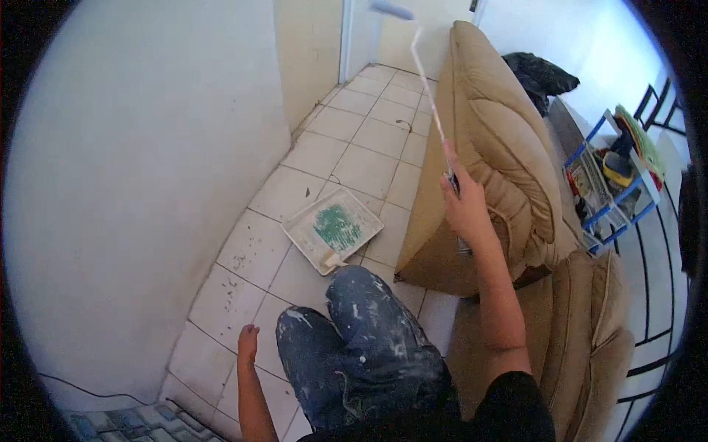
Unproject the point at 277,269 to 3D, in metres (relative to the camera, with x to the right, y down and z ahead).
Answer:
(-0.302, 0.201, 0.891)

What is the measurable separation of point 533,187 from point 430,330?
76.3 centimetres

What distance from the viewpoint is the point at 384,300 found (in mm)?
498

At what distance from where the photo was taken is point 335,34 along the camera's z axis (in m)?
1.219

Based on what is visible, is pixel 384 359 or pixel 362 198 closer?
pixel 384 359

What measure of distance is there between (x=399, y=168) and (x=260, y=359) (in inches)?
45.11

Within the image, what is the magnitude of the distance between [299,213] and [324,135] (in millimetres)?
564

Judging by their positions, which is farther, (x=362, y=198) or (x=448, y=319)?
(x=362, y=198)

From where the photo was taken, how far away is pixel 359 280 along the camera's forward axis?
0.526 metres

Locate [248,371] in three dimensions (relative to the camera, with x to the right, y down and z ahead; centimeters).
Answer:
(-25.1, 36.9, 42.1)

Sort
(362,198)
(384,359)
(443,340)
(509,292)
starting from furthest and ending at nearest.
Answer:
(362,198)
(443,340)
(384,359)
(509,292)

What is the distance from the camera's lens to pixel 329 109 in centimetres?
143.0

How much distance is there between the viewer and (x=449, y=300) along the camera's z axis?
2.906 ft

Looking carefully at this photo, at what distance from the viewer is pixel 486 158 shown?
322 mm

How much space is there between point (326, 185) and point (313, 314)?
65.5 cm

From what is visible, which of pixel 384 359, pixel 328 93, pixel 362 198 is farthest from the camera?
pixel 328 93

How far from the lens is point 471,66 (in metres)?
0.432

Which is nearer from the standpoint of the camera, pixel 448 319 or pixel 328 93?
pixel 448 319

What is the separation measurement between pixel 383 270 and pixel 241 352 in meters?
0.638

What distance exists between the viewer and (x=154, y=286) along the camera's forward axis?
2.131 feet

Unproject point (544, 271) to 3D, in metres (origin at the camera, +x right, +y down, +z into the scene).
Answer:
(0.534, 0.141, 0.441)

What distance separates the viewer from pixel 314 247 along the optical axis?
0.923 meters

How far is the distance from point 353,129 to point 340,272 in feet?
3.496
